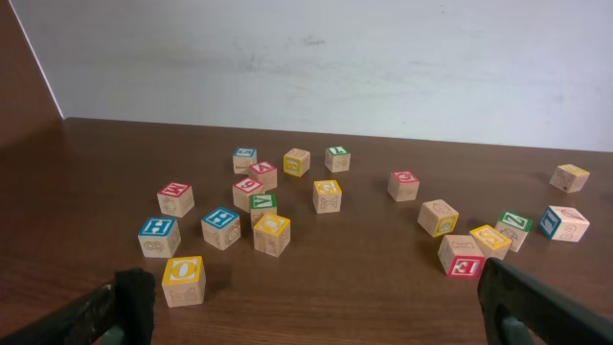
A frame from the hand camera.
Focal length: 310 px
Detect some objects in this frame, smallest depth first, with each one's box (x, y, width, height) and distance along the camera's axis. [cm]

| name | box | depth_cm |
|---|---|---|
| wooden alphabet block | [162, 256, 44, 52] | 26.5 |
| wooden alphabet block | [438, 235, 48, 43] | 30.3 |
| wooden alphabet block | [138, 217, 43, 41] | 30.9 |
| wooden alphabet block | [469, 225, 42, 35] | 31.9 |
| wooden alphabet block | [254, 214, 36, 43] | 32.1 |
| wooden alphabet block | [201, 207, 39, 43] | 32.4 |
| wooden alphabet block | [495, 212, 38, 40] | 34.4 |
| wooden alphabet block | [418, 199, 41, 39] | 35.5 |
| wooden alphabet block | [250, 194, 27, 32] | 36.1 |
| wooden alphabet block | [539, 206, 51, 36] | 36.1 |
| wooden alphabet block | [157, 182, 37, 36] | 37.1 |
| wooden alphabet block | [313, 180, 29, 34] | 38.8 |
| wooden alphabet block | [233, 177, 31, 35] | 39.5 |
| wooden alphabet block | [388, 171, 32, 31] | 41.7 |
| wooden alphabet block | [248, 161, 29, 30] | 43.0 |
| wooden alphabet block | [550, 164, 40, 29] | 46.1 |
| wooden alphabet block | [284, 149, 26, 28] | 46.6 |
| wooden alphabet block | [233, 148, 24, 26] | 46.9 |
| wooden alphabet block | [325, 147, 26, 25] | 47.9 |

